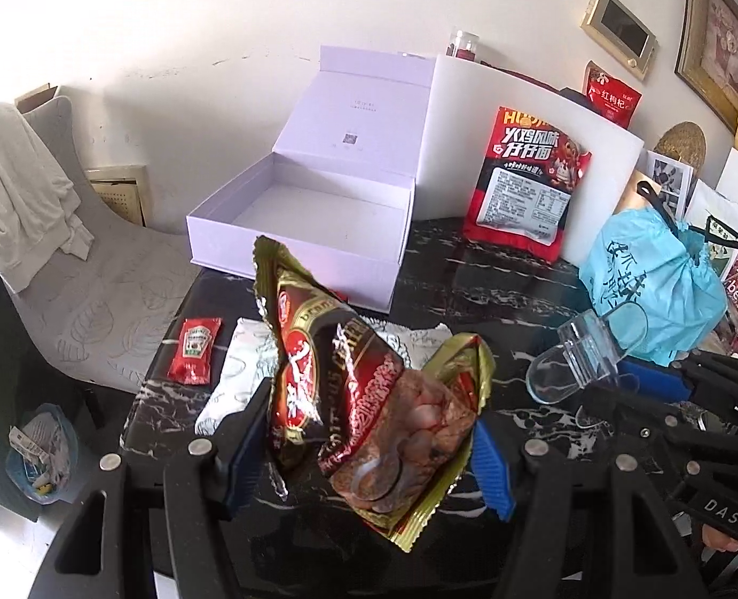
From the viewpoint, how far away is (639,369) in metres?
0.13

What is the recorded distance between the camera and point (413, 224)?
46.0 cm

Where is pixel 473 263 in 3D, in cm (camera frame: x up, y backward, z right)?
(4.8, -41.5, 13.8)

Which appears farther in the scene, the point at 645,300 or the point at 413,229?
the point at 413,229

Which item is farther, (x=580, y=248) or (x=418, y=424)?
(x=580, y=248)

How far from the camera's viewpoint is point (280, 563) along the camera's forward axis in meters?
0.15

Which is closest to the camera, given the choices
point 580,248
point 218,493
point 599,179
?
point 218,493

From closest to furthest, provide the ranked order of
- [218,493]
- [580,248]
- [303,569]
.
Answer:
[218,493] < [303,569] < [580,248]

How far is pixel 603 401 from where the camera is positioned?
11.9 centimetres

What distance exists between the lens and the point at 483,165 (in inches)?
16.25

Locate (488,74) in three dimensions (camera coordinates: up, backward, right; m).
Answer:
(0.297, -0.338, 0.158)

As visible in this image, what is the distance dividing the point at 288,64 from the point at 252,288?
0.56 meters

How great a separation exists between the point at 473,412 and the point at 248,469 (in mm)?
67

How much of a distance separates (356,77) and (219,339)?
1.684ft

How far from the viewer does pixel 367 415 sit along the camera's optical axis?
0.08 meters

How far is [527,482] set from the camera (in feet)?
0.21

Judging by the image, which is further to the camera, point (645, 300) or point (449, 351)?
point (645, 300)

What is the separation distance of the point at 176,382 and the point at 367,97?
0.51 m

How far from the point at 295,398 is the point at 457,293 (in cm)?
30.7

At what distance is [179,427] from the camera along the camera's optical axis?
7.83 inches

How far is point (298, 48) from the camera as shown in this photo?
0.54 meters

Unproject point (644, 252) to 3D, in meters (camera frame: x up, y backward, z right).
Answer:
(0.053, -0.283, 0.326)

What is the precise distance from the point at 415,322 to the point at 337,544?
215mm
